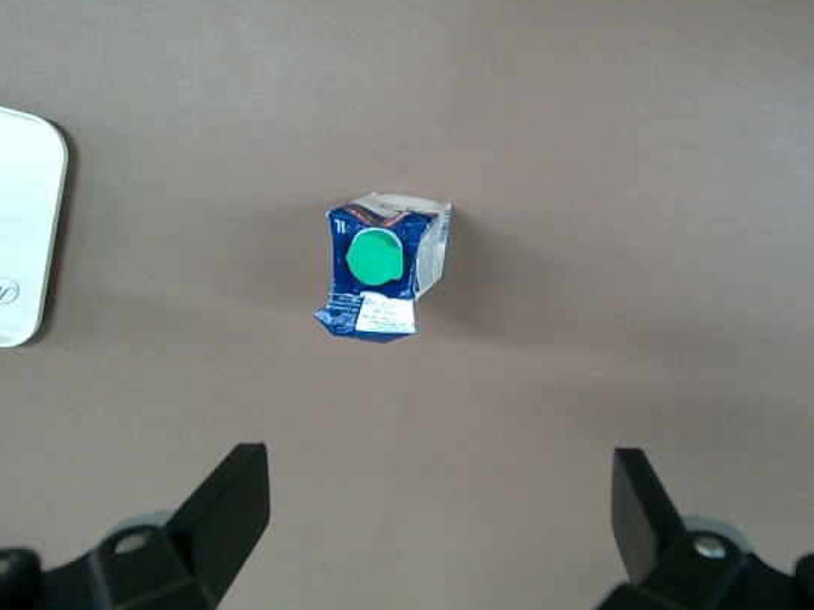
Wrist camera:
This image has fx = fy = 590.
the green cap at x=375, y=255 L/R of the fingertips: left
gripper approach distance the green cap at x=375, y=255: 18.9 centimeters
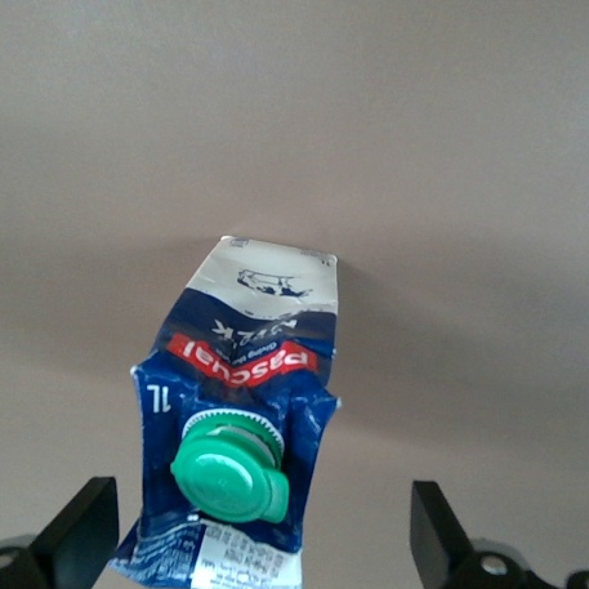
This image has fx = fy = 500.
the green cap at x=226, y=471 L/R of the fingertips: left
